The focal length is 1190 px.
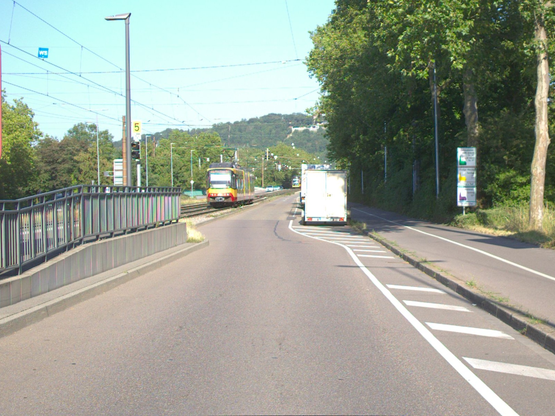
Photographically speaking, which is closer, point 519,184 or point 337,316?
point 337,316

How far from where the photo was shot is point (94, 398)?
894 centimetres

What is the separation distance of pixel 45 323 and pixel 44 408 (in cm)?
542

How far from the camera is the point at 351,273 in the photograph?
2284 cm

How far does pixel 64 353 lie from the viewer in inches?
445

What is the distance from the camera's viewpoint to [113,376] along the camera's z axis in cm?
992

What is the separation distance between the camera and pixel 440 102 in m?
65.7

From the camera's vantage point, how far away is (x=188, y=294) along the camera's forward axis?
1785cm

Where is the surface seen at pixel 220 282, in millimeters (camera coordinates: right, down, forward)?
(-974, 1256, 20229)

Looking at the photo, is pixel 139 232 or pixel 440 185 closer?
pixel 139 232

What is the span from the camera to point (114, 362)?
10668mm

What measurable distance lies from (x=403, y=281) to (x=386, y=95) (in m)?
40.1

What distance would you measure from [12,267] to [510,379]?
6968mm

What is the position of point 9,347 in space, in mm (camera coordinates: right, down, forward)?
(-2605, 1350, 11593)

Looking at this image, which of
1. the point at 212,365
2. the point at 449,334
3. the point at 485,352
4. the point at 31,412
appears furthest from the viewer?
the point at 449,334

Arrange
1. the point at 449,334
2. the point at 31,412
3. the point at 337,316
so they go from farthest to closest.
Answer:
1. the point at 337,316
2. the point at 449,334
3. the point at 31,412

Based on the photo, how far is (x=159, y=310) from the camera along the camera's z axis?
1539cm

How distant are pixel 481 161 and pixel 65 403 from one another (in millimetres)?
38456

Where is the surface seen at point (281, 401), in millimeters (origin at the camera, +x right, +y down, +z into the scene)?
(28, 1436, 8899)

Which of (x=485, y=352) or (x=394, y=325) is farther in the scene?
(x=394, y=325)

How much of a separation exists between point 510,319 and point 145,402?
7.10 m

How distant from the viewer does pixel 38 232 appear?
15929 millimetres

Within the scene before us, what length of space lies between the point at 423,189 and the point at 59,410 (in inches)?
2468
